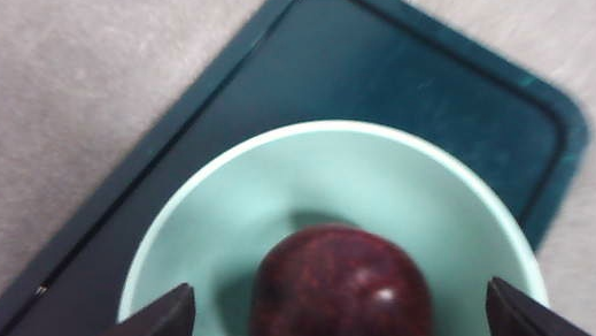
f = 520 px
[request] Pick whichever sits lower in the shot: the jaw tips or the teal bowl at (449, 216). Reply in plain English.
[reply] In the shot, the jaw tips appear lower than the teal bowl at (449, 216).
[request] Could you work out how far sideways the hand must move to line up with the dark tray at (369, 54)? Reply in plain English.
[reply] Probably 0.5 in to the right.
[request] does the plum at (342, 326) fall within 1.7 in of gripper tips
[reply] Yes.
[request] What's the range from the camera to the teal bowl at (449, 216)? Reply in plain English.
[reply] Approximately 7.4 in.
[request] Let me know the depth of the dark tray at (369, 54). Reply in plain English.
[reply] Close to 9.8 in.
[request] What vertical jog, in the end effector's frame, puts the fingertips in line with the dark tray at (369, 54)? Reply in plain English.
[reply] Just 1.4 in up.
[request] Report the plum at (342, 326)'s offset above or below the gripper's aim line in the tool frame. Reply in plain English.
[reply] Go 0.8 in down.
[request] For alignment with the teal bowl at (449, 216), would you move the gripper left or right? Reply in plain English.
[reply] Looks like right.
